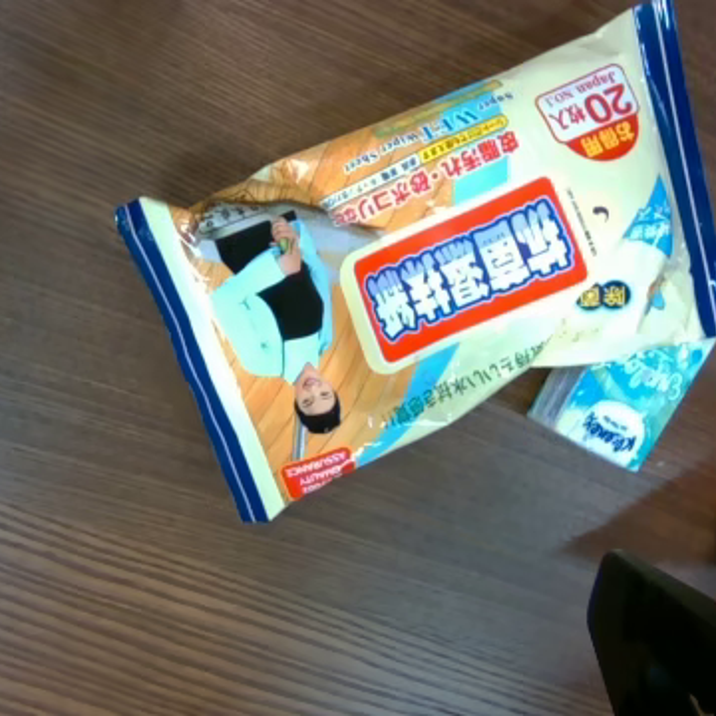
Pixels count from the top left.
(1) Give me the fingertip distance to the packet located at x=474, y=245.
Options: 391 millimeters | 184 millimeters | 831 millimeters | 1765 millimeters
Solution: 184 millimeters
